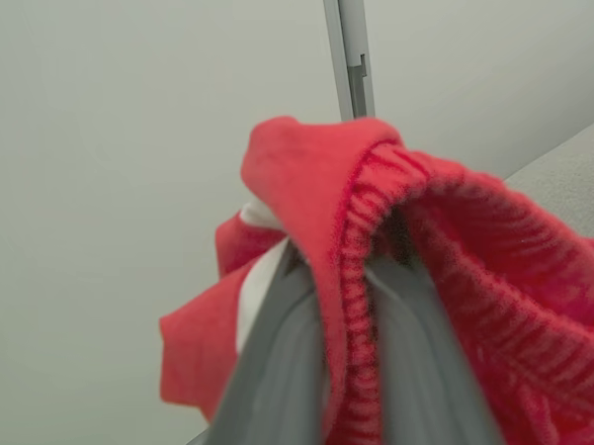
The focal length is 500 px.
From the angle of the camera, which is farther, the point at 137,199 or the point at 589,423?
the point at 137,199

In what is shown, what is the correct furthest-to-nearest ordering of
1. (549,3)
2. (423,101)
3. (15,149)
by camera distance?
(549,3) > (423,101) > (15,149)

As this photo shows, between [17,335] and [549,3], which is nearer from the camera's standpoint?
[17,335]

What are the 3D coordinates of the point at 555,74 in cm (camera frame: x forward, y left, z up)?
(106.3, -60.0, 34.3)

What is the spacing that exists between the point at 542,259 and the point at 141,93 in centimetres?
52.6

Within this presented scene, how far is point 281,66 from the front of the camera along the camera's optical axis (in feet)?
2.084

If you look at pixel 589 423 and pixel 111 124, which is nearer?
pixel 589 423

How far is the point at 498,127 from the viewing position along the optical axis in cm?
98.5

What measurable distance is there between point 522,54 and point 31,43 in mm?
891

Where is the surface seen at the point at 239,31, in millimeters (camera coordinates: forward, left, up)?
(585, 70, 229)

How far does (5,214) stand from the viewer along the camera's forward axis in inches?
19.92

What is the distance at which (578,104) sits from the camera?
1175mm

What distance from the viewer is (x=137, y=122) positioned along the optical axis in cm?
55.1

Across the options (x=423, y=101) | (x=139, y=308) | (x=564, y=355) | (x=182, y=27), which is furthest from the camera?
(x=423, y=101)

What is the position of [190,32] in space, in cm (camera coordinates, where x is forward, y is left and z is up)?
(55.2, 11.9, 21.3)

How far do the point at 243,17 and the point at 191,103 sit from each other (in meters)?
0.121

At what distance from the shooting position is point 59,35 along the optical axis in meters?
0.482

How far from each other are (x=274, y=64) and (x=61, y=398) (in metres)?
0.456

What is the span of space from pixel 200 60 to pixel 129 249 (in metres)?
0.229

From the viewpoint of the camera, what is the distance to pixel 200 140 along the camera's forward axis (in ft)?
1.968

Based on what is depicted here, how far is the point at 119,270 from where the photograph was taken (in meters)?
0.591

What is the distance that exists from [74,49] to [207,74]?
0.143 metres

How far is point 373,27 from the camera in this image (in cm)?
71.0
